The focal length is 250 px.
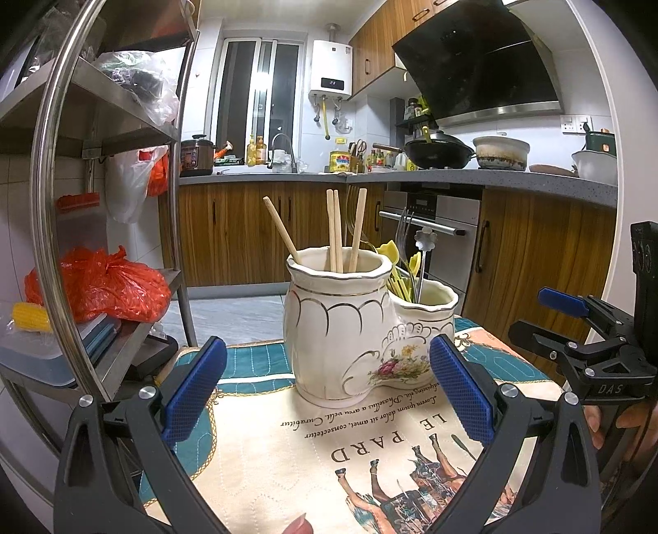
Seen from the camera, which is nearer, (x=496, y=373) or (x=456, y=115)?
(x=496, y=373)

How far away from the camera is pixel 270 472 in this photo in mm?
137

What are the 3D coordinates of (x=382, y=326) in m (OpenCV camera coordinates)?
(0.044, 0.044, 0.188)

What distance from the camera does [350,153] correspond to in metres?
1.822

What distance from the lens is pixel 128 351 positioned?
318mm

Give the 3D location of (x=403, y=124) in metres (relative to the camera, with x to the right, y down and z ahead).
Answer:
(0.578, -1.087, 1.610)

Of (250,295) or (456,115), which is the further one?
(250,295)

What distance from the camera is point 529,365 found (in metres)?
0.235

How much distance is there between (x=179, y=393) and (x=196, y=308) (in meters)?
1.544

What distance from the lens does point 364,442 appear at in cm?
16.9

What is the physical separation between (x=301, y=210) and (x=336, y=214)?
52.43 inches

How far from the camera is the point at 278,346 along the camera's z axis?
29.1 cm

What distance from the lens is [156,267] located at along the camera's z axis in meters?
1.263

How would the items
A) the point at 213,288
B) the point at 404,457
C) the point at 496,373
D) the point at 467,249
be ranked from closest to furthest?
the point at 404,457 < the point at 496,373 < the point at 467,249 < the point at 213,288

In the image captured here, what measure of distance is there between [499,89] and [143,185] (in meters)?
1.564

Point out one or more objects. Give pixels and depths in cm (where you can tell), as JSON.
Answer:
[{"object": "painted flower spray", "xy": [400, 367], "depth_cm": 21.2}, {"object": "red plastic bag", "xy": [99, 284]}]

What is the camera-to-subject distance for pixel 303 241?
1.587 metres

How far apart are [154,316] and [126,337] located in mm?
90
